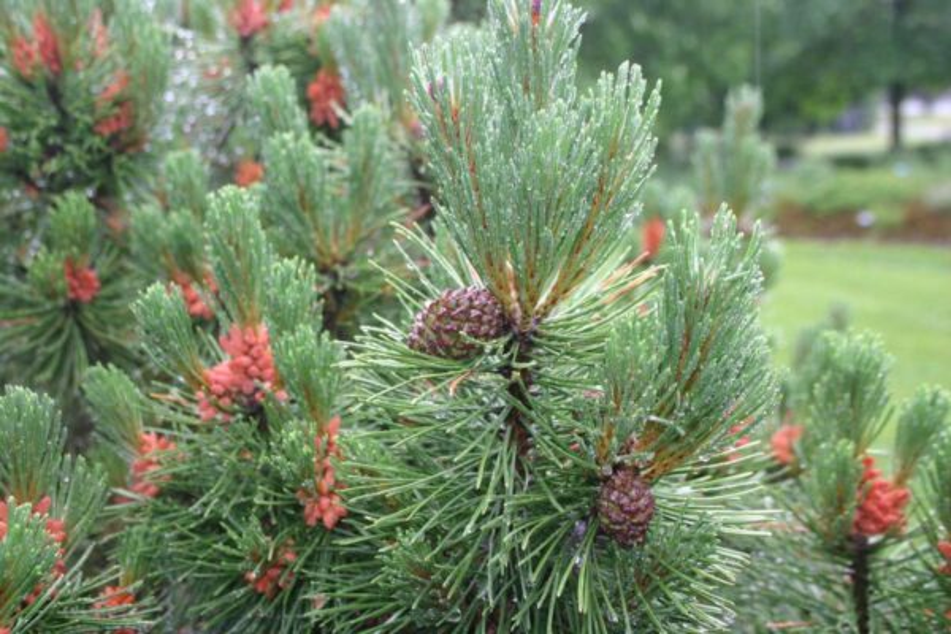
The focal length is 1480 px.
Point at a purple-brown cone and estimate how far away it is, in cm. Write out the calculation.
Location: (457, 324)
Opposite edges: (408, 341), (501, 308)
Apparent size = √((501 - 408)² + (341 - 308)²) = 99 px
Actual size ≈ 3.7 cm
Depth = focal length × actual size / apparent size = 1480 × 3.7 / 99 = 55.3 cm
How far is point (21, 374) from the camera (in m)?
0.74
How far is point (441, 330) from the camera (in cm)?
55.3
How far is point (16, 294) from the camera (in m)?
0.72
